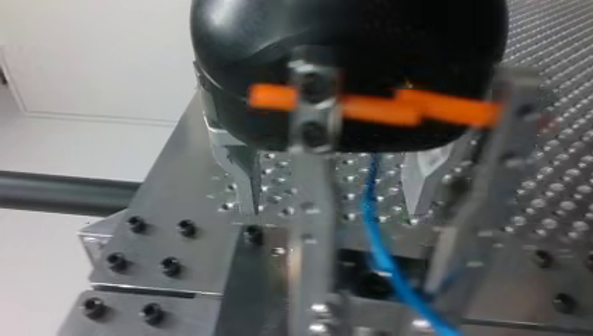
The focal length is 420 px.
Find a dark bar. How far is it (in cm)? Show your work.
Location: (31, 192)
Edges: (66, 213), (70, 177)
Size in pixels = √((70 - 66)² + (213 - 177)²) = 36 px
Actual size ≈ 2.8 cm
Distance from the camera = focal length · actual size / size in pixels = 420 · 2.8 / 36 = 32.7 cm
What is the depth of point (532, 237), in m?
0.269
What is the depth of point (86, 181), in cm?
33.5
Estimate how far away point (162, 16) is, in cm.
134.3
